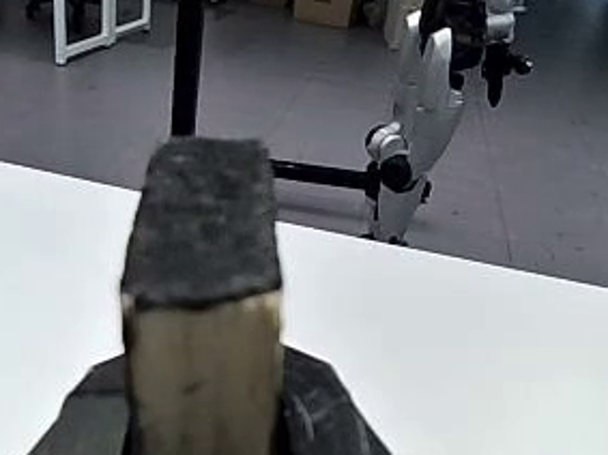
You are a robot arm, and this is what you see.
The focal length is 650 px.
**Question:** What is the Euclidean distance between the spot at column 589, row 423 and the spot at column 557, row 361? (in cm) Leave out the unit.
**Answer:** 4.5

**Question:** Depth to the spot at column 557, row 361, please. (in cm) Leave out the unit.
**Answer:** 33.8

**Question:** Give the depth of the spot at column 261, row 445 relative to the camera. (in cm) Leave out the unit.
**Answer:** 5.9

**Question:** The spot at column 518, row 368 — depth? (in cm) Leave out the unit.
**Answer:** 32.9

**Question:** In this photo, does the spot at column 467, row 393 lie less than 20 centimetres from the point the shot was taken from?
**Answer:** No

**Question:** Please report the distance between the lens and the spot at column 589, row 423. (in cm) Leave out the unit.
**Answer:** 29.8

